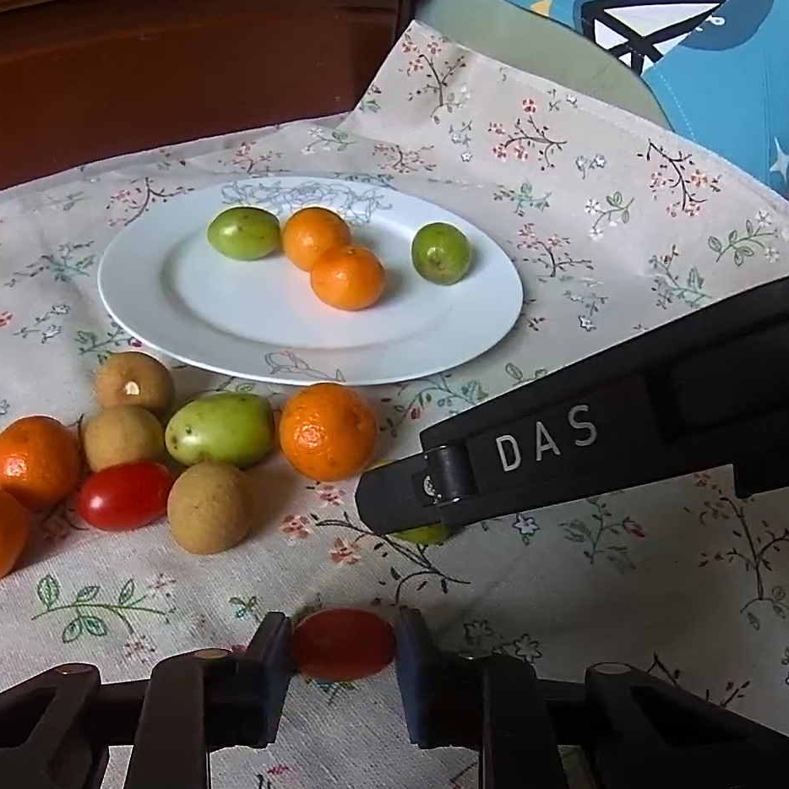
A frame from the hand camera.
1. The red cherry tomato at (124, 496) width?
2.0 cm
2. In three-dimensional space, how far apart are the red cherry tomato at (124, 496) and the white plate at (251, 320)?
11.3 cm
3. For the red cherry tomato at (124, 496) and the white plate, which is farther from the camera?
the white plate
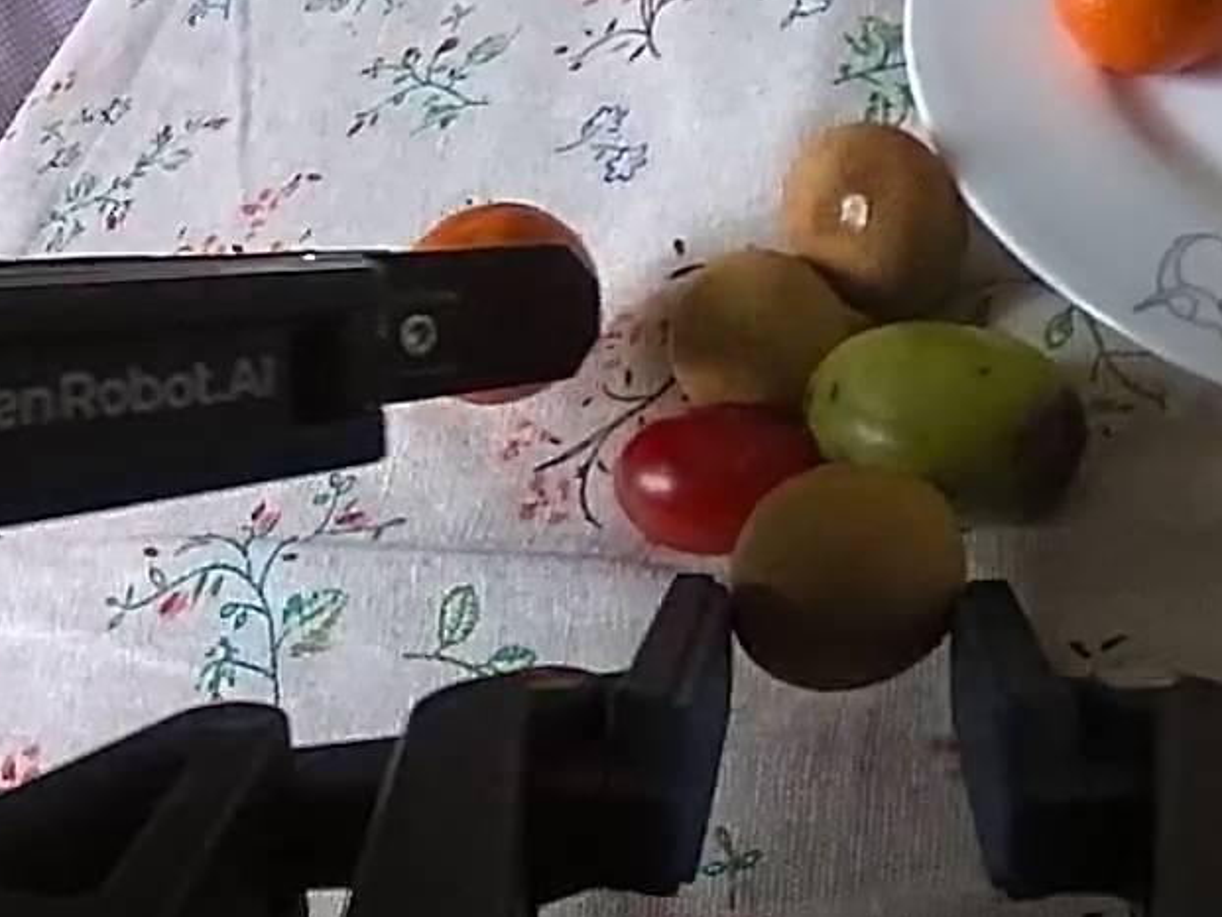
4. The kiwi at (876, 211) width?
3.0 cm
5. In three-dimensional space, how far apart are the kiwi at (876, 211) and the glossy cherry tomato at (691, 477)?
4.6 cm
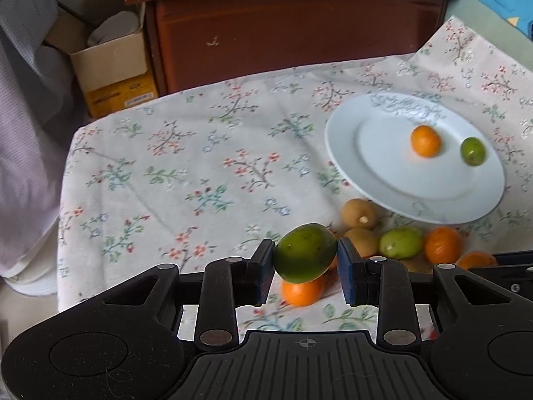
6. The green fruit at (304, 254) width?
3.1 cm
7. In three-dimensional space, how far apart are the green fruit at (304, 254) and the white plate at (369, 129)?
23.1 cm
